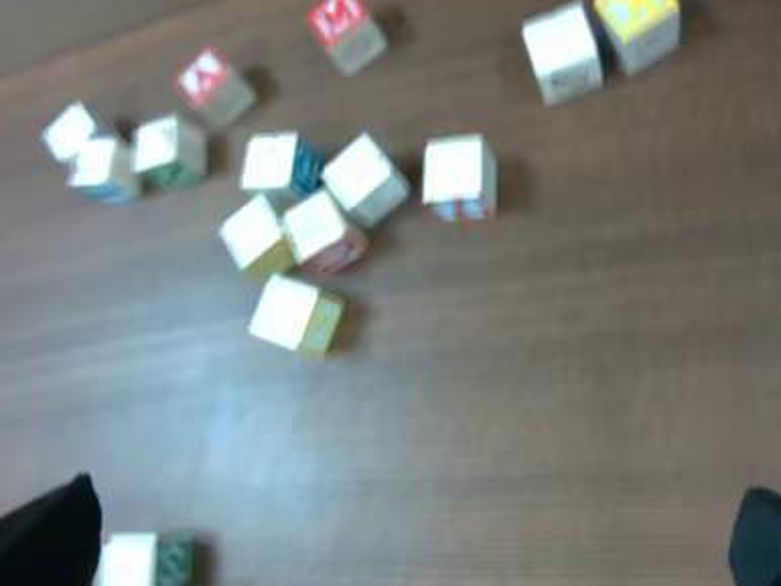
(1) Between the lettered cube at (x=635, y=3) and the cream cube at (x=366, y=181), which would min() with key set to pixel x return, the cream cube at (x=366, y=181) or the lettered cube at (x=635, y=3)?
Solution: the cream cube
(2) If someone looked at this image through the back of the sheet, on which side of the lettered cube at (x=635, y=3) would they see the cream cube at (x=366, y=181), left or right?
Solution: right
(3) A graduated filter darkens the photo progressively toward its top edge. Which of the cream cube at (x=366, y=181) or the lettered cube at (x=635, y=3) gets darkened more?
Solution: the lettered cube
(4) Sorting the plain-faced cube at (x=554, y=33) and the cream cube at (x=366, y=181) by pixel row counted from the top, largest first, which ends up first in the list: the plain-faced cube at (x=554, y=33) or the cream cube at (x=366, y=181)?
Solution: the cream cube
